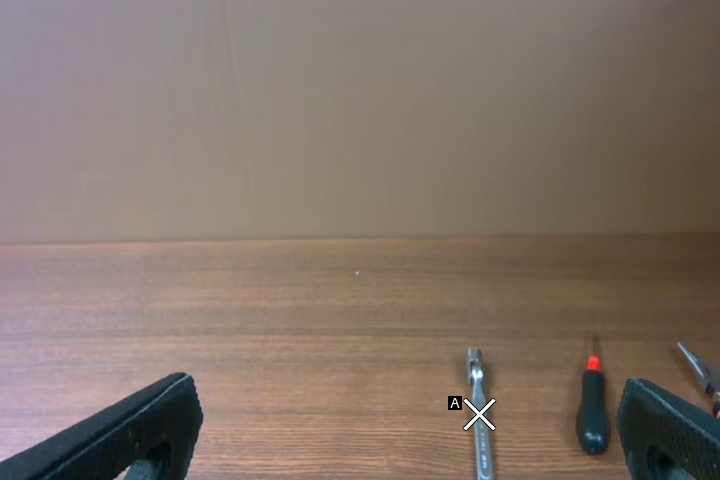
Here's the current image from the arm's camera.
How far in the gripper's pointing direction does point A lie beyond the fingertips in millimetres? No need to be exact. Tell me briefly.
171 millimetres.
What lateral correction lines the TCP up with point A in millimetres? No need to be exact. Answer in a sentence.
It comes to 53 millimetres to the right.
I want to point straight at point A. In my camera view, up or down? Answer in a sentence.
The answer is down.
